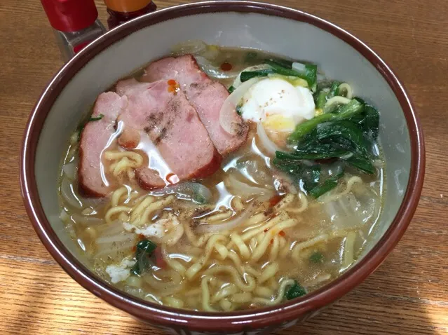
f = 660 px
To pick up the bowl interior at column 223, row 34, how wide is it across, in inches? about 6.6 in
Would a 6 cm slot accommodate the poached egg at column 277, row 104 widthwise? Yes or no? yes
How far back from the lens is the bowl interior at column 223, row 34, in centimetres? about 35.2 cm
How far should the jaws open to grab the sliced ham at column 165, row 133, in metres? about 0.041 m
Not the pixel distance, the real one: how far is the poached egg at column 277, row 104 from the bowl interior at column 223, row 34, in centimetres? about 5.4 cm
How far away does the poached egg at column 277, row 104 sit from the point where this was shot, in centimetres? about 32.9 cm
